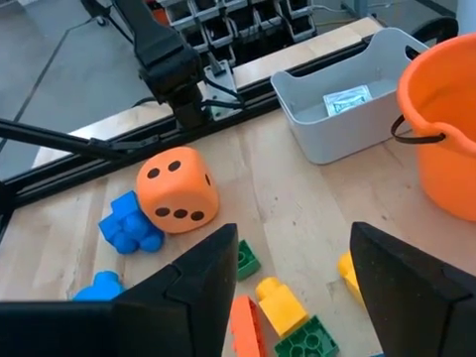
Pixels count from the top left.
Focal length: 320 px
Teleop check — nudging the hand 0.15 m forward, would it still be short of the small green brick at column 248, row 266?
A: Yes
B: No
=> A: Yes
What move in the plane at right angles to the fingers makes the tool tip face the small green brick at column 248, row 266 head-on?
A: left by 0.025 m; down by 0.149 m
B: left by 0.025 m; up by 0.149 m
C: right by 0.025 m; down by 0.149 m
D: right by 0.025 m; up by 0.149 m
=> A: left by 0.025 m; down by 0.149 m
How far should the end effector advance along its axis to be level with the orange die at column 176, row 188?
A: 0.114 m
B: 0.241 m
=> B: 0.241 m
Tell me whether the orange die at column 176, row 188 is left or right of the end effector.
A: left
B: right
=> A: left
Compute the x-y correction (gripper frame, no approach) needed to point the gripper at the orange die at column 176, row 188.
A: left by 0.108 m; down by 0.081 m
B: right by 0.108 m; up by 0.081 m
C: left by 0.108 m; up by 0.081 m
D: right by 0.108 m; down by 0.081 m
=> A: left by 0.108 m; down by 0.081 m
